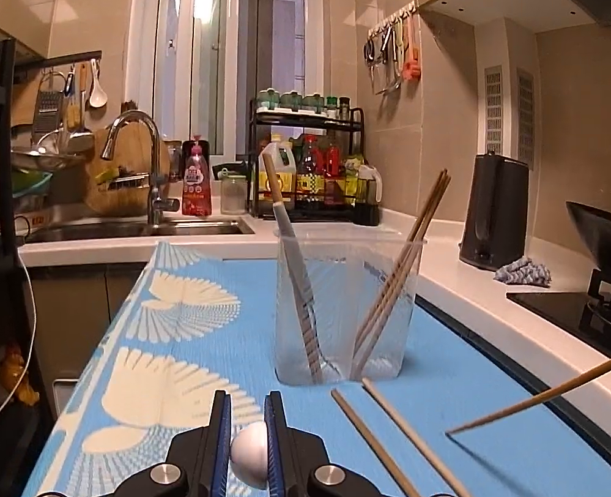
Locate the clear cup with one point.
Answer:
[343,313]

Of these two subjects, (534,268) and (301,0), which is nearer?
(534,268)

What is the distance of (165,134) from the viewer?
1.357 m

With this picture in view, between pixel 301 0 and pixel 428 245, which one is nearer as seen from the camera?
pixel 428 245

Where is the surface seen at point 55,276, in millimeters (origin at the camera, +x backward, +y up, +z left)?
(-712, -47, 560)

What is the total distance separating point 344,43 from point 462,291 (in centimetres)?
121.1

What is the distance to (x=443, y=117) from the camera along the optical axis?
40.01 inches

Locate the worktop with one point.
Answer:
[554,491]

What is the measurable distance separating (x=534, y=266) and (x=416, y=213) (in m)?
0.419

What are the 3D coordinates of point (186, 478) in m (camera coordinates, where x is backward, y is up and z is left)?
(-0.070, -0.052, 0.026)

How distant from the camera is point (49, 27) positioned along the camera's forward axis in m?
1.007

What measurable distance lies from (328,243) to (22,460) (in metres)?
0.744

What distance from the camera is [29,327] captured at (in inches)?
26.98

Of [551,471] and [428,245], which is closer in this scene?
[551,471]

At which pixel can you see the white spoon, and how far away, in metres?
[249, 454], 0.103 metres

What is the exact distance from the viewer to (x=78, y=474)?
19.2 cm

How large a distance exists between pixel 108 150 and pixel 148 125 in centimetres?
18.5

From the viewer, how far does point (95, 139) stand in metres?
1.130

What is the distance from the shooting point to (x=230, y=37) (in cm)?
133.2

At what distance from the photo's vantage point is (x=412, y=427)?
0.307m
